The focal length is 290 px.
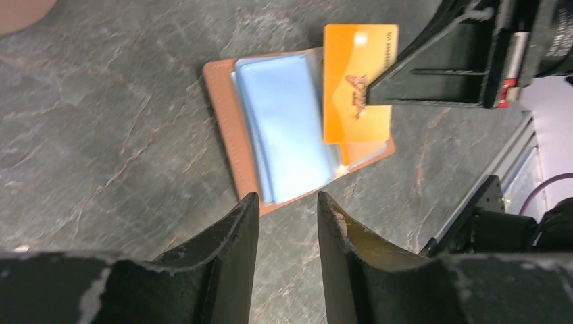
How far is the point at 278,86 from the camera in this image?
192 mm

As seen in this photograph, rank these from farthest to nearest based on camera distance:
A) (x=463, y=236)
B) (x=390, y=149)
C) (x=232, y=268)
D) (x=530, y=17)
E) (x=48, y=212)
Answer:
(x=463, y=236) > (x=390, y=149) > (x=530, y=17) > (x=48, y=212) > (x=232, y=268)

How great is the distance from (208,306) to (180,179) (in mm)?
126

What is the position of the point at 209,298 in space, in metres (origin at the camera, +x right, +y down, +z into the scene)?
(-0.016, 0.027, 0.057)

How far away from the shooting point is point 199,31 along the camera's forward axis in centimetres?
17.7

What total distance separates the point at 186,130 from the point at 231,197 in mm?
51

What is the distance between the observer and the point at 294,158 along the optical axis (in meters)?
0.202

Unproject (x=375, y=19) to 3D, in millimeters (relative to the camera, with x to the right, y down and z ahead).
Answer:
(79, -135, 272)

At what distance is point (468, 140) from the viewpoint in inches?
15.22

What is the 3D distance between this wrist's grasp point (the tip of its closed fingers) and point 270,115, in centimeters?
6.4

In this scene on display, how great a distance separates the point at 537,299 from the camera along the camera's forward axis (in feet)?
0.099

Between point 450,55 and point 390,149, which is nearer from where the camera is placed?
point 450,55

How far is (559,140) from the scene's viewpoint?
1.745 feet

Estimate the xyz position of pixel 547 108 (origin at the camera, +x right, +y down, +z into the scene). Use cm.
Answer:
(46.0, -9.8, 51.9)

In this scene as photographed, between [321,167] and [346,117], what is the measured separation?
42 millimetres

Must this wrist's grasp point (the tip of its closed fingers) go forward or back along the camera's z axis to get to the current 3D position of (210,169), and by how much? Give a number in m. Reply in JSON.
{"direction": "forward", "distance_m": 0.033}

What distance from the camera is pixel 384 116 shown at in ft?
0.734

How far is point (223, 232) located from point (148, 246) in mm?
94

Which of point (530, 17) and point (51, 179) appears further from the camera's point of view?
point (530, 17)

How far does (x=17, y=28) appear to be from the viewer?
129 millimetres

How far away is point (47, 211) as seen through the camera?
13.6 centimetres

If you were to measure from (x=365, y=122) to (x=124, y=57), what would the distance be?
0.162 m

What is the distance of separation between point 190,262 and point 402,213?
27.4cm

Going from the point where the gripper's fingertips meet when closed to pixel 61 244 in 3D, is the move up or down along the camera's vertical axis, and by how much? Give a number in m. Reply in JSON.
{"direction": "down", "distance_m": 0.021}

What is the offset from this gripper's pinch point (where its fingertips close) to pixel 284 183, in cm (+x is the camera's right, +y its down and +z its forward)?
(-0.2, -0.5, 4.8)

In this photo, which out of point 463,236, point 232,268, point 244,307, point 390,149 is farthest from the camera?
point 463,236

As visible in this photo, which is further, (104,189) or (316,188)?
(316,188)
